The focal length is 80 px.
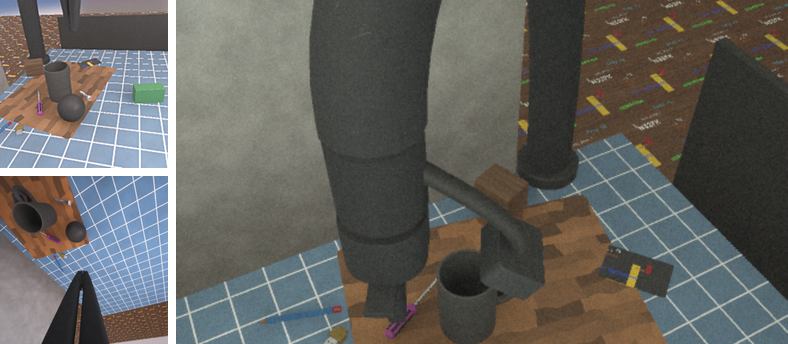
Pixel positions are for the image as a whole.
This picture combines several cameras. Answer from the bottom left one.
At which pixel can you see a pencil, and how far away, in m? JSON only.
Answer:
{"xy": [58, 263], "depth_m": 0.387}

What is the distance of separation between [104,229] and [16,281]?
0.662 metres

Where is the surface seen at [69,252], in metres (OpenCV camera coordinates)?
(-0.058, -0.032, 0.358)

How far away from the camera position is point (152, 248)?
12.32 inches

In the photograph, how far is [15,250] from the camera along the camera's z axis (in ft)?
2.287

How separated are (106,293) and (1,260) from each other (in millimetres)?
696

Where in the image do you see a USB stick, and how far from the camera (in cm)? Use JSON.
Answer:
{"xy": [63, 255], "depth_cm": 35.9}

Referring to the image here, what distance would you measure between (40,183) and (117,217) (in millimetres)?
242

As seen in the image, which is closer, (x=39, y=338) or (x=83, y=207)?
(x=83, y=207)

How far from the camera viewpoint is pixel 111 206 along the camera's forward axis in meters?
0.253

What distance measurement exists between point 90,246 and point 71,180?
7.84 inches

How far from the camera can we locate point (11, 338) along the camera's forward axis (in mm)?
483

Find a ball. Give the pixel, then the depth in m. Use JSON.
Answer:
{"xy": [76, 231], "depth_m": 0.243}

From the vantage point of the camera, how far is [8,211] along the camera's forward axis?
29.4cm

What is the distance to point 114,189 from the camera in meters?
0.231

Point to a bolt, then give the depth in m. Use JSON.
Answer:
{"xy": [64, 202], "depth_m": 0.253}

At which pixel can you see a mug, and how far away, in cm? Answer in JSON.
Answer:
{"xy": [29, 214], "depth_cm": 25.8}

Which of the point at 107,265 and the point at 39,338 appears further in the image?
the point at 39,338

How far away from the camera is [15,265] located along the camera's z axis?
2.120 feet

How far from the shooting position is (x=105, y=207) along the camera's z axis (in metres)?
0.257

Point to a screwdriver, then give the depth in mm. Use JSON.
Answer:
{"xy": [52, 238], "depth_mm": 316}

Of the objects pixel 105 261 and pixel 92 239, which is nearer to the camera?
pixel 92 239

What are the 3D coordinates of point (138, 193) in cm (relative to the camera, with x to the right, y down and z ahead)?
(15.9, -19.3, 22.8)
